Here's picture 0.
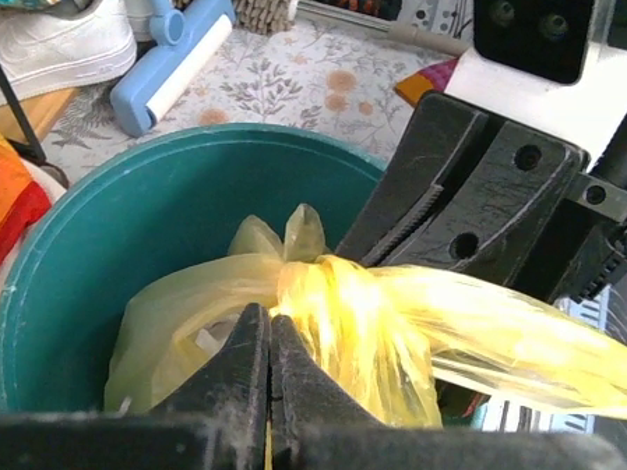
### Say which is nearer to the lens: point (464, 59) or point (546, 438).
Point (546, 438)

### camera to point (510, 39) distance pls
18.5 cm

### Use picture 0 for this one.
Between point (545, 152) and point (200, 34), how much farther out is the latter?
53.6 cm

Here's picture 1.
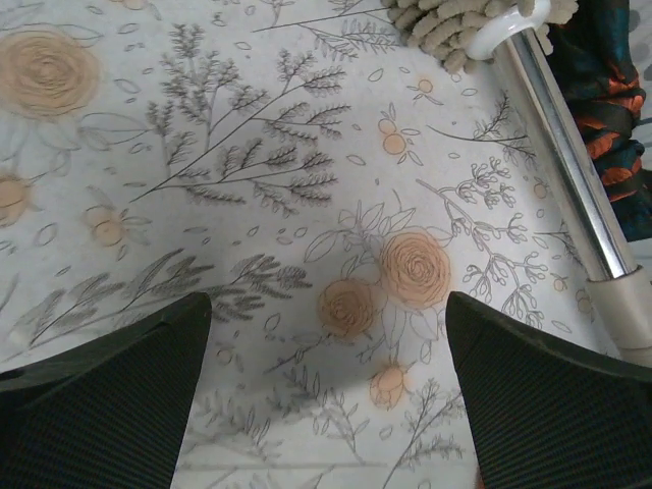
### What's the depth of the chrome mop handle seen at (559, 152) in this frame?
19.3 cm

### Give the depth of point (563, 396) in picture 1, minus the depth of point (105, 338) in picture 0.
-26.8 cm

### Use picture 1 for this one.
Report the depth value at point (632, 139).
25.5 cm

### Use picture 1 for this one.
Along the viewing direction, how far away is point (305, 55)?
19.5 cm

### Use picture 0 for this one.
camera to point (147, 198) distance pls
33.4 cm

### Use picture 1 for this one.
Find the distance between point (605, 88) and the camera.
23.5 cm

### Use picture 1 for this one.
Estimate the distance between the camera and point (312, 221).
18.1 cm

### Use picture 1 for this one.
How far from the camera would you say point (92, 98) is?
16.1 cm

